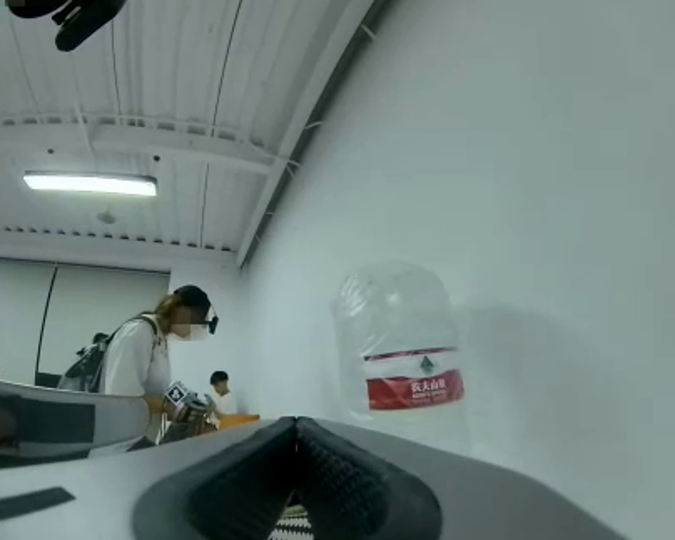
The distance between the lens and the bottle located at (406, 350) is 43.3 centimetres.
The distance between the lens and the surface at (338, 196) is 129.9 centimetres.
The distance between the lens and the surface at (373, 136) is 107.5 centimetres.
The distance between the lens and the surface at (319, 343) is 127.0 centimetres.
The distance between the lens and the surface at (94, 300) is 237.5 centimetres.
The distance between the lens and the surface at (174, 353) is 252.2 centimetres.
